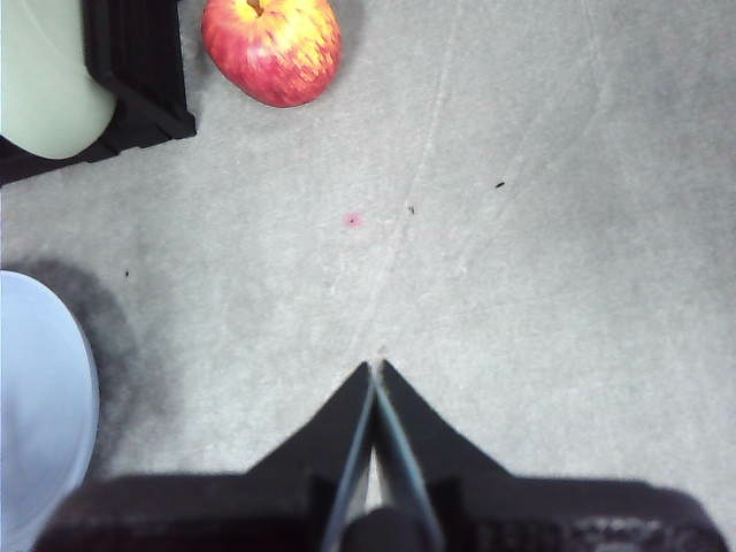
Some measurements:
### Q: fingertip offset to the apple in gripper frame in m? Answer in JSON. Count left and down and forward as positive.
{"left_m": 0.055, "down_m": -0.085, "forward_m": 0.186}

### Which way, and how far, should the hand shift sideways to be centered on the green plate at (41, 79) in m? Answer in JSON. Count left as positive.
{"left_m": 0.159}

### The green plate: does the gripper go up or down in its camera picture to point straight at it? Answer in JSON.
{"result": "up"}

### Compute the distance along the gripper's forward axis from the finger tips to the green plate. In m, please. Answer in JSON.
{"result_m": 0.149}

